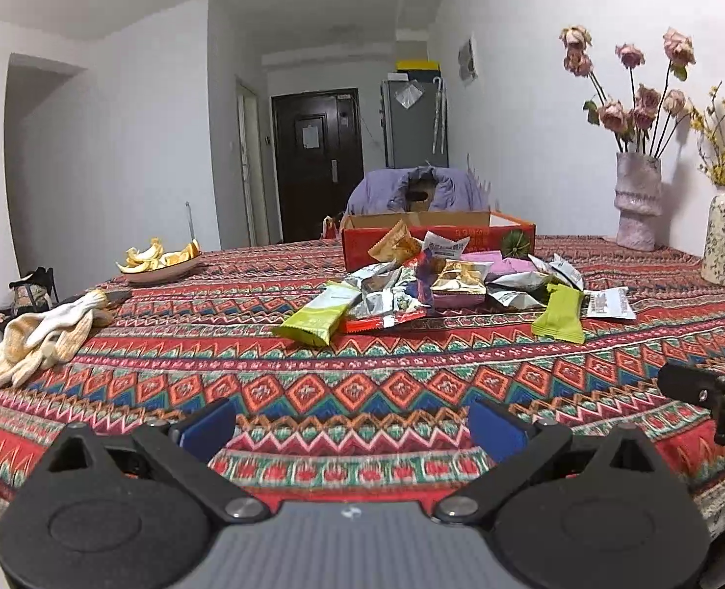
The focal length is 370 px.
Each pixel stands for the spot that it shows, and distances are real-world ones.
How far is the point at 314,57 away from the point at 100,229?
3292mm

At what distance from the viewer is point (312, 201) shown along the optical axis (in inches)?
193.09

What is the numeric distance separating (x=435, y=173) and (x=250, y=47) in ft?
11.817

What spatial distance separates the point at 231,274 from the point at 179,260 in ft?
0.392

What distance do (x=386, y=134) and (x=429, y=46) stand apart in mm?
1218

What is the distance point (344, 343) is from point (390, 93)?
316.4 centimetres

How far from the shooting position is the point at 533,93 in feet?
4.485

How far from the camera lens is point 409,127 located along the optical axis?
3012 mm

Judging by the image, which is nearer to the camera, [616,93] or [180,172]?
[616,93]

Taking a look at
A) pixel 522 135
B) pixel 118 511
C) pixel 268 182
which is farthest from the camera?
pixel 268 182

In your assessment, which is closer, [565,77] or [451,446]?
[451,446]

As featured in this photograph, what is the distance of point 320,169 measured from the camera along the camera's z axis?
15.681 ft

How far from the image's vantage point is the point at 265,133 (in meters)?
4.296

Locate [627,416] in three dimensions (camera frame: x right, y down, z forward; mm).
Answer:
(186, 82, 196)

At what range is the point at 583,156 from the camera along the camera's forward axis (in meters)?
1.096

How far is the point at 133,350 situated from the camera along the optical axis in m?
0.348

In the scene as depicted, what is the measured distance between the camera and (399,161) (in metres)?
3.114

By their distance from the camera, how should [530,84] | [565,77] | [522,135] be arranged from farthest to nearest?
[522,135]
[530,84]
[565,77]

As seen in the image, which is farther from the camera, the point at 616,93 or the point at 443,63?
the point at 443,63

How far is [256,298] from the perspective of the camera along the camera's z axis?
49.8 cm

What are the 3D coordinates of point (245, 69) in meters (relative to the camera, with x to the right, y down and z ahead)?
(-1.278, -2.516, 3.369)

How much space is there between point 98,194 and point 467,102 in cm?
322.7

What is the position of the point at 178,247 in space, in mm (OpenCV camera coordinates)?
(-1572, -413, 2851)
